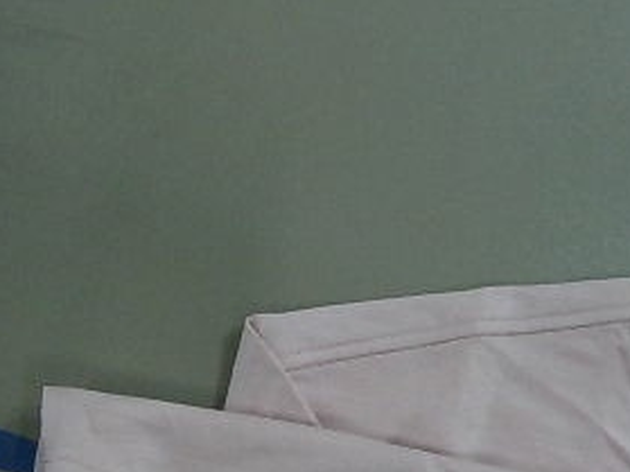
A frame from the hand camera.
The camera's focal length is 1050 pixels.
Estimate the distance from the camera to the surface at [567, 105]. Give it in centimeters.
roughly 34.5cm
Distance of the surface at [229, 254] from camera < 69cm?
yes
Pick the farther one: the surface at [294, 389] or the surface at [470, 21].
the surface at [470, 21]
